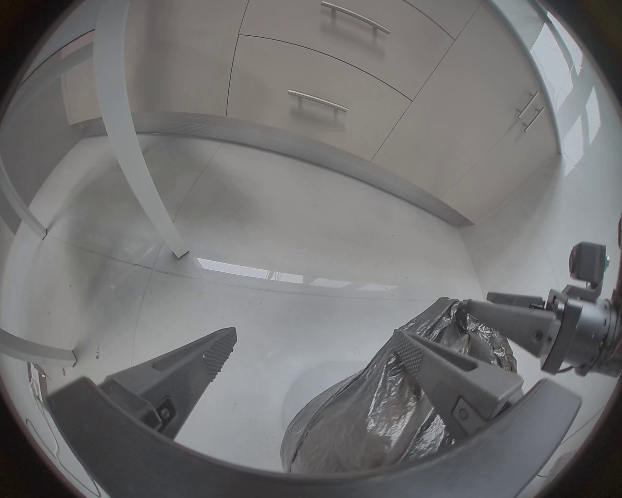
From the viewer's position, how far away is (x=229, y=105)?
33.5 centimetres

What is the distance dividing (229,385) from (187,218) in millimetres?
331

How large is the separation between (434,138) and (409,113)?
12.2 centimetres

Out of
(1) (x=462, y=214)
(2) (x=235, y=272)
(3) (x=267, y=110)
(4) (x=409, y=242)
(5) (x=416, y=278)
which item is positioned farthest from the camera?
(1) (x=462, y=214)

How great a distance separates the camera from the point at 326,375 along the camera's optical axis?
0.855ft

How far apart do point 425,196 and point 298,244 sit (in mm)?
666

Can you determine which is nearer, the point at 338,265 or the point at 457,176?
the point at 338,265

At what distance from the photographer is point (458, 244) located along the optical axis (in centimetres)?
73.6

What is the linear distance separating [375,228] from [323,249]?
215 millimetres

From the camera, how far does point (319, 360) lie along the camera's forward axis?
0.888 ft

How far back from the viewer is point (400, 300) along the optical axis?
1.321 feet

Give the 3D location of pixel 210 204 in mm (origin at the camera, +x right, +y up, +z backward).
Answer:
(-232, 102, -343)

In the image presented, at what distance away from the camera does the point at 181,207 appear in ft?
1.027

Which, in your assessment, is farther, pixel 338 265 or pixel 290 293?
pixel 338 265

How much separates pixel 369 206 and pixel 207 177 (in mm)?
507

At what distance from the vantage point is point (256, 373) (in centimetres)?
22.7

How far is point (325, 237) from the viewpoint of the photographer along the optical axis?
412mm

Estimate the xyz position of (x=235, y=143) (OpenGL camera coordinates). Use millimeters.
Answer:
(-256, 358, -484)

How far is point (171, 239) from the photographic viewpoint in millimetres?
221

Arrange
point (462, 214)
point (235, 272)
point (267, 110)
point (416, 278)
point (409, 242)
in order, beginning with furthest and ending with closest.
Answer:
point (462, 214)
point (409, 242)
point (416, 278)
point (267, 110)
point (235, 272)

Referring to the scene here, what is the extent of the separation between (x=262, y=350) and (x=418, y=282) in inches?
18.55

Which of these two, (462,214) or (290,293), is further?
(462,214)

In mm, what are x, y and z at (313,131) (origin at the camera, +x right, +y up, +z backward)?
(7, 334, -417)
